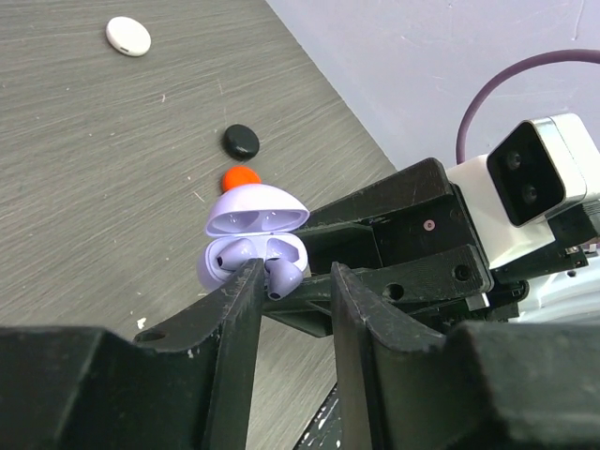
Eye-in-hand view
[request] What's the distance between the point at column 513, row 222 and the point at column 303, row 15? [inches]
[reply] approx. 25.5 in
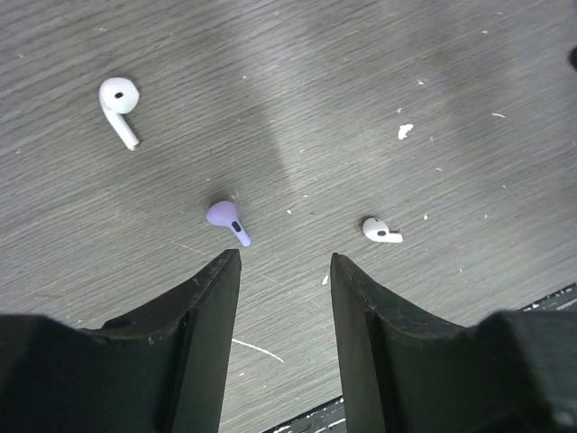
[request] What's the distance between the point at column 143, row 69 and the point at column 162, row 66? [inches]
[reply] approx. 0.3 in
